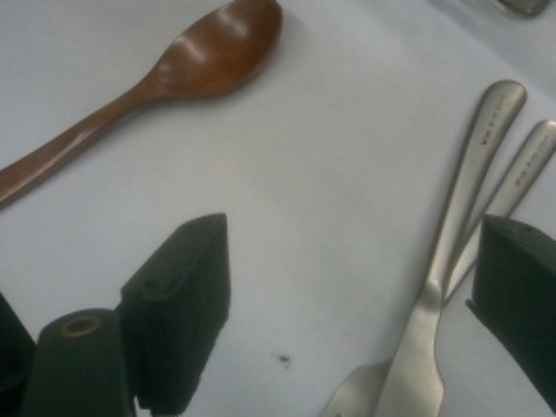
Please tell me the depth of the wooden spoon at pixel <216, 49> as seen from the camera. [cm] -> 18.8 cm
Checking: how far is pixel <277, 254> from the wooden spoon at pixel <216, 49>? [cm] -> 9.6 cm
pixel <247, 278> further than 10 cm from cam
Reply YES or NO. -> YES
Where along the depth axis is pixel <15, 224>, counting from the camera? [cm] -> 19.7 cm
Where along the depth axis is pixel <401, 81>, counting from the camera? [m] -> 0.192 m
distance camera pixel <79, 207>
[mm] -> 195 mm
